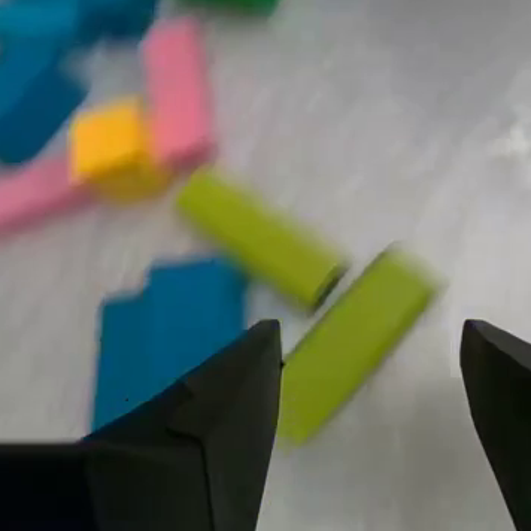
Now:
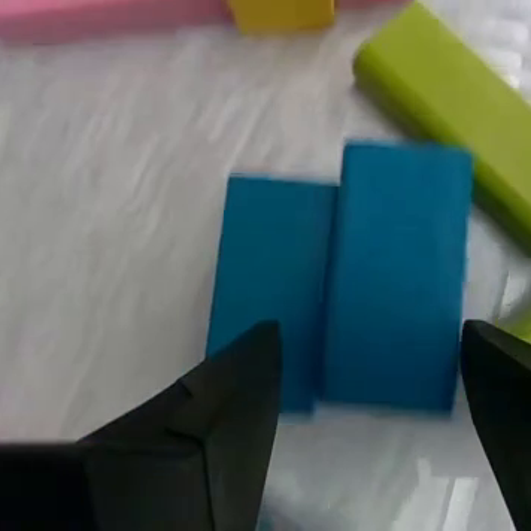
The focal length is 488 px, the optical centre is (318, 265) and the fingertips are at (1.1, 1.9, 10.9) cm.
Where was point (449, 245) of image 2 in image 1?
[223, 323]
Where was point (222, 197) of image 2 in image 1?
[100, 320]
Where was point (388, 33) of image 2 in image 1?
[191, 187]
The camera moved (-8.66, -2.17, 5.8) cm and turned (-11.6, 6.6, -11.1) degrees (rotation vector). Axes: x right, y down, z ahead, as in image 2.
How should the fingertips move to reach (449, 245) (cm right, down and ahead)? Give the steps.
Same point in image 1: (223, 323)
Lens distortion: small
Without the rotation = (223, 323) rotated by (11.6, -6.6, 11.1) degrees = (163, 199)
Disparity in x = 163 - 449 = -286 px
Pixels from centre = 163 - 318 = -155 px
Depth = (focal length × move right - pixels from centre × move ahead) / disparity = (488 × (-8.66) - (-155) × 5.8) / (-286) = (-4226.08 - (-899)) / (-286) = -3327.08 / (-286) = 11.6 cm
Right of the camera = (x - centre x) × depth / focal length = (449 - 318) × 11.6 / 488 = 3.1 cm
Down from the camera = (y - centre y) × depth / focal length = (245 - 265) × 11.6 / 488 = -0.5 cm
From the fingertips = (right, down, depth) - fingertips = (3.1, -0.5, 11.6) - (1.1, 1.9, 10.9) = (2.0, -2.4, 0.7) cm
Between the fingers? no
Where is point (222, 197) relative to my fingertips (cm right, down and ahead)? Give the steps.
Same point in image 1: (100, 320)
Lens distortion: small
Without the rotation = (100, 320) rotated by (11.6, -6.6, 11.1) degrees = (30, 170)
Disparity in x = 30 - 222 = -192 px
Pixels from centre = 30 - 318 = -288 px
Depth = (focal length × move right - pixels from centre × move ahead) / disparity = (488 × (-8.66) - (-288) × 5.8) / (-192) = (-4226.08 - (-1670.4)) / (-192) = -2555.68 / (-192) = 13.3 cm
Right of the camera = (x - centre x) × depth / focal length = (222 - 318) × 13.3 / 488 = -2.6 cm
Down from the camera = (y - centre y) × depth / focal length = (197 - 265) × 13.3 / 488 = -1.9 cm
From the fingertips = (right, down, depth) - fingertips = (-2.6, -1.9, 13.3) - (1.1, 1.9, 10.9) = (-3.7, -3.8, 2.4) cm
Between the fingers? no
